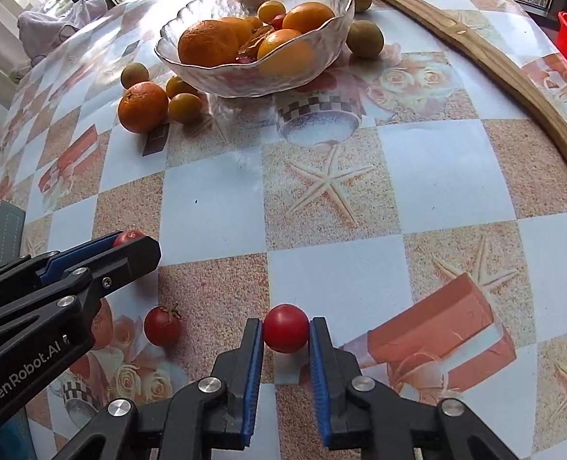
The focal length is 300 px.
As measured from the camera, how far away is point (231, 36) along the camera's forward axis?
146 mm

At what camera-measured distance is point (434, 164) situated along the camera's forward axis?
5.49 inches

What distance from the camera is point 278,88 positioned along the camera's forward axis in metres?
0.16

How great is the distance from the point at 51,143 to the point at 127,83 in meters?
0.13

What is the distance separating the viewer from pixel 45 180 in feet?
0.75

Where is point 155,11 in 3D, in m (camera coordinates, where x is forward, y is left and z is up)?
(0.281, 0.163, 0.285)

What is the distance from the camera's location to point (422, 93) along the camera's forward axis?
154 millimetres

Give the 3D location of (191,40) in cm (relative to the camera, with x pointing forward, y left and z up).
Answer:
(13.6, 5.0, 10.6)

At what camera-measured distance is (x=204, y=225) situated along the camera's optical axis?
0.16 metres

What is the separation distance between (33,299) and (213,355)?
9.1cm

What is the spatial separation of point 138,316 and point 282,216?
101 millimetres

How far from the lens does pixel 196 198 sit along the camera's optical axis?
16.8cm

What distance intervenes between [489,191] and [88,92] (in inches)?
14.67

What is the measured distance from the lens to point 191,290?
151 millimetres

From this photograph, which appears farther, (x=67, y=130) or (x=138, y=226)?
(x=67, y=130)

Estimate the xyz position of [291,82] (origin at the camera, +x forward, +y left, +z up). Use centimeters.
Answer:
(15.4, -0.4, 8.4)

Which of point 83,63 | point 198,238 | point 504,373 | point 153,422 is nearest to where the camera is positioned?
point 153,422

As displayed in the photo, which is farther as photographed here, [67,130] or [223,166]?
[67,130]

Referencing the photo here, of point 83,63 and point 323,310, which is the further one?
point 83,63

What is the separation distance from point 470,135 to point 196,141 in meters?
0.17

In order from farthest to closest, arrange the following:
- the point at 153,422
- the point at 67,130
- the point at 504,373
the point at 67,130 > the point at 504,373 > the point at 153,422

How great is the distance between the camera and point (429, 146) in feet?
0.47

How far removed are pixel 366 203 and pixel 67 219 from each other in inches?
8.85
